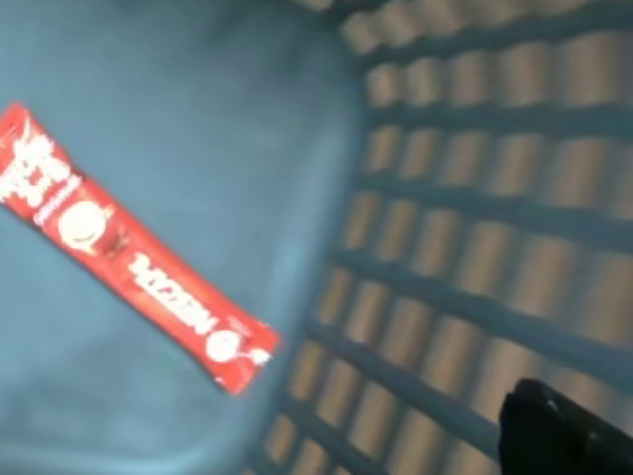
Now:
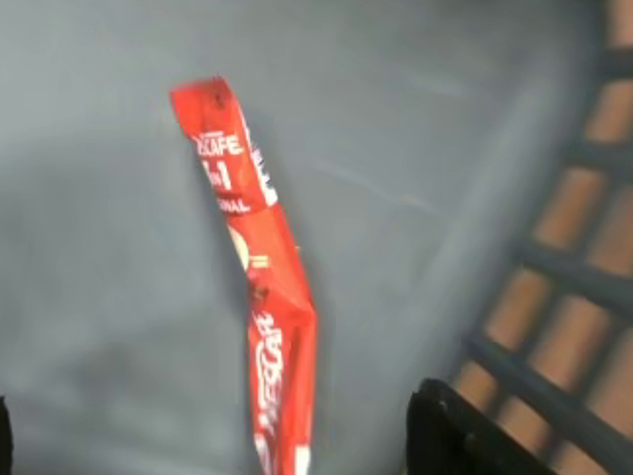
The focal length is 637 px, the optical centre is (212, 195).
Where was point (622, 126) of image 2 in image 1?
[384, 158]
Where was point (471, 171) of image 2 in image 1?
[291, 200]
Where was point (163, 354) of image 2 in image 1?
[70, 367]
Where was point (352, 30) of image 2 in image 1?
[194, 103]
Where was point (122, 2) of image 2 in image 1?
[18, 93]
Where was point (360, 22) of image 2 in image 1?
[199, 98]
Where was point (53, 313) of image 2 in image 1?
out of view
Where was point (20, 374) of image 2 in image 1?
out of view
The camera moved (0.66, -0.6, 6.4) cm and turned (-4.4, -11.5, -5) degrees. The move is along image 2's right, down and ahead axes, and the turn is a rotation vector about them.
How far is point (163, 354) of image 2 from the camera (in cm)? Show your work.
Same point in image 1: (70, 367)
Lens distortion: small
Corrected for the turn = (70, 367) rotated by (4.4, 11.5, 5) degrees = (190, 305)
Shift in y = 305 - 354 = -49 px
Pixels from centre = 305 - 195 = 110 px
Depth = (focal length * move down - pixels from centre * move ahead) / shift = (637 * (-0.6) - 110 * 6.4) / (-49) = (-382.2 - 704) / (-49) = -1086.2 / (-49) = 22.2 cm
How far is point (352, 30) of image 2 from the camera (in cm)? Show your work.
Same point in image 1: (194, 103)
Lens distortion: small
Corrected for the turn = (194, 103) rotated by (4.4, 11.5, 5) degrees = (334, 55)
Shift in y = 55 - 30 = 25 px
Pixels from centre = 55 - 195 = -140 px
Depth = (focal length * move down - pixels from centre * move ahead) / shift = (637 * (-0.6) - (-140) * 6.4) / 25 = (-382.2 - (-896)) / 25 = 513.8 / 25 = 20.6 cm
